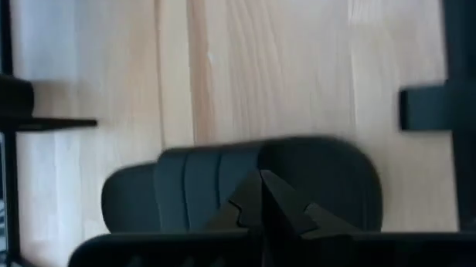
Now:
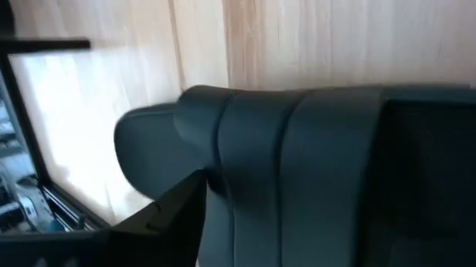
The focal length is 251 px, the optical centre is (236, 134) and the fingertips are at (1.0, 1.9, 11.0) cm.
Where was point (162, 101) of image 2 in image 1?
[147, 160]
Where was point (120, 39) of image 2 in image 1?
[121, 119]
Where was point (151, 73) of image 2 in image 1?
[141, 141]
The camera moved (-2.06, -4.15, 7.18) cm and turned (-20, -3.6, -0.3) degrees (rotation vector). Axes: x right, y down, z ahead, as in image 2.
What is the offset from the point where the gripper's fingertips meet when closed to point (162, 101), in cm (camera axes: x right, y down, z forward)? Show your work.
Match in image 1: (147, 160)
Lens distortion: small
With the camera's turn undone = (147, 160) rotated by (20, 3.6, 0.3) degrees = (163, 71)
Parallax in y = 71 − 101 = -30 px
Pixels from centre = 71 − 134 = -63 px
Depth = (focal length × move down − pixels from centre × move ahead) ÷ parallax = (251 × (-4.15) − (-63) × 7.18) ÷ (-30) = (-1041.65 − (-452.34)) ÷ (-30) = -589.31 ÷ (-30) = 19.6 cm
Right of the camera = (x − centre x) × depth ÷ focal length = (162 − 236) × 19.6 ÷ 251 = -5.8 cm
Down from the camera = (y − centre y) × depth ÷ focal length = (101 − 134) × 19.6 ÷ 251 = -2.6 cm
Offset = (right, down, depth) − fingertips = (-5.8, -2.6, 19.6) − (1.0, 1.9, 11.0) = (-6.8, -4.5, 8.6) cm
Between the fingers? no
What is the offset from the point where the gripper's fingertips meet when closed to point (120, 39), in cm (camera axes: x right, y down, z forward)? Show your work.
Match in image 1: (121, 119)
Lens distortion: small, but the shift is too small to rely on once the turn is undone
Depth ≈ 21.5 cm
Right of the camera = (x − centre x) × depth ÷ focal length = (120 − 236) × 21.5 ÷ 251 = -9.9 cm
Down from the camera = (y − centre y) × depth ÷ focal length = (39 − 134) × 21.5 ÷ 251 = -8.1 cm
Offset = (right, down, depth) − fingertips = (-9.9, -8.1, 21.5) − (1.0, 1.9, 11.0) = (-10.9, -10.0, 10.5) cm
Between the fingers? no
